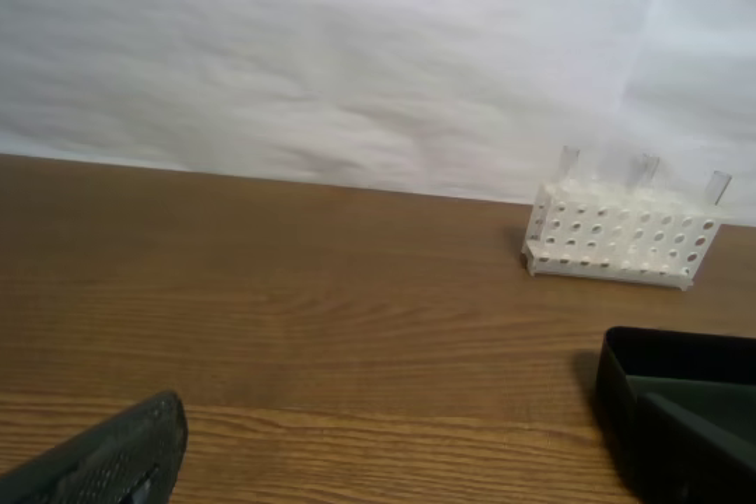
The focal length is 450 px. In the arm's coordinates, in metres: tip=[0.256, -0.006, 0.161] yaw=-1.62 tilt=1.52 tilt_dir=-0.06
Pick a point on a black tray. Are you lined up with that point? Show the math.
Black tray: pixel (731, 410)
Where the gripper would land if it went straight down: below the picture
Error right in the picture ≈ 0.265 m
Error up in the picture ≈ 0.178 m
Picture right, in the arm's axes = (cos(yaw), sin(yaw)) = (cos(-1.62), sin(-1.62)) = (-0.049, -0.999)
Picture up, in the arm's axes = (-sin(yaw), cos(yaw)) = (0.999, -0.049)
Move = error right × picture right + error up × picture up = 0.265 × (-0.049, -0.999) + 0.178 × (0.999, -0.049) = (0.165, -0.273) m
Target = tip + move = (0.256, -0.006) + (0.165, -0.273) = (0.421, -0.279) m
Distance to move = √(0.165² + (-0.273)²) = 0.319 m
Lined up (within 0.02 m)? 0.319 ≥ 0.02, so no
